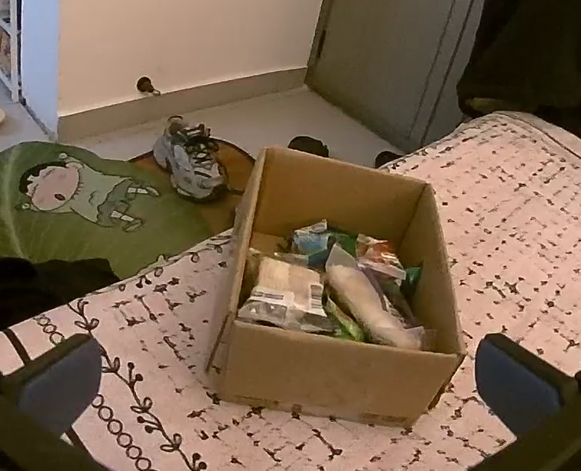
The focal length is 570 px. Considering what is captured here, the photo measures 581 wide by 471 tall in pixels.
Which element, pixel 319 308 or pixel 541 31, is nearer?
pixel 319 308

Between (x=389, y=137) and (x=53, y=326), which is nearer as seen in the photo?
(x=53, y=326)

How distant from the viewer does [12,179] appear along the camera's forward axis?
123.1cm

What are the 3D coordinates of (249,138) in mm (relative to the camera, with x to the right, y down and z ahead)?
(-117, -277, 1613)

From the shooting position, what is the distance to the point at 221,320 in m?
0.381

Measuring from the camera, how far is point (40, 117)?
1.417 metres

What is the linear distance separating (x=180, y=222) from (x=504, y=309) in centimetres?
85.5

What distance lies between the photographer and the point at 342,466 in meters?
0.382

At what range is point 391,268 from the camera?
18.06 inches

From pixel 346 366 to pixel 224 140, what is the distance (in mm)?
1256

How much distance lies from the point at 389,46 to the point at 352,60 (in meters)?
0.160

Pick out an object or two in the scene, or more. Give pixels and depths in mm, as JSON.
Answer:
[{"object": "open cardboard box", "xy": [335, 375], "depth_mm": 366}, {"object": "green mat", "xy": [68, 205], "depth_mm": 1209}]

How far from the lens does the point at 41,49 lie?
1.304 metres

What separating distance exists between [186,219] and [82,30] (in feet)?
1.790

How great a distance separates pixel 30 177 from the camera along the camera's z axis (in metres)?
1.253

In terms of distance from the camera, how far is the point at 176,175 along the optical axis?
1337 mm

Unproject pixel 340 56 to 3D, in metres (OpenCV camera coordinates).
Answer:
(0.168, -0.599, 1.834)

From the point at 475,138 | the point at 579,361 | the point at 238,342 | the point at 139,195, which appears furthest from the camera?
the point at 139,195
